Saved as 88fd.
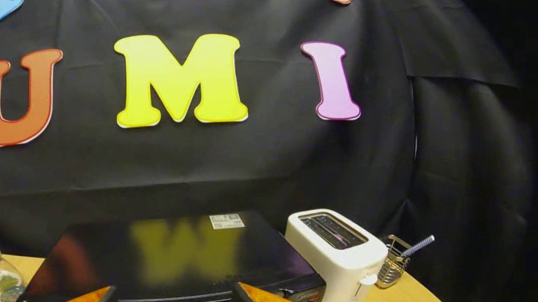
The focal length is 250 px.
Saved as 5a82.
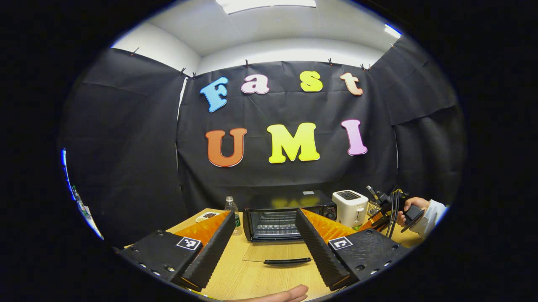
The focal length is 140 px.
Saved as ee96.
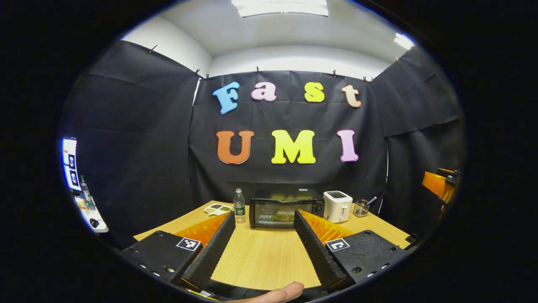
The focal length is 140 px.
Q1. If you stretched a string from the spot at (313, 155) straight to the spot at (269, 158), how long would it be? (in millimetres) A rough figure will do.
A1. 329 millimeters.

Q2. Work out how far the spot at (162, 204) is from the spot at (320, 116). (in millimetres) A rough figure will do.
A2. 1440 millimeters.

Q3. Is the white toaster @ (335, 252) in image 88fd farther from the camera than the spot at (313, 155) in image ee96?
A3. No.

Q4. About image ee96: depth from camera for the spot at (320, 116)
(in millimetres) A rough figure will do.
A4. 1003 millimeters.

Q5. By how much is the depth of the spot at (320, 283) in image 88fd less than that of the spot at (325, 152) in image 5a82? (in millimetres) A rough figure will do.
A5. 618 millimeters.

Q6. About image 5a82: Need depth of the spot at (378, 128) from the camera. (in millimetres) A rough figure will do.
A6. 750 millimeters.

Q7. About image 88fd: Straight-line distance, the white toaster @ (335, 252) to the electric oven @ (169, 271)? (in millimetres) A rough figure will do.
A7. 234 millimeters.

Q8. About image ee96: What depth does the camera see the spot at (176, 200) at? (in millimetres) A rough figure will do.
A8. 812 millimeters.

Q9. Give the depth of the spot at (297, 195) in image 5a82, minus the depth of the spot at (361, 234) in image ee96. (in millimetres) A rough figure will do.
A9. 466 millimeters.

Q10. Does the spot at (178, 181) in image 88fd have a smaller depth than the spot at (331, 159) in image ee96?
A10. Yes.

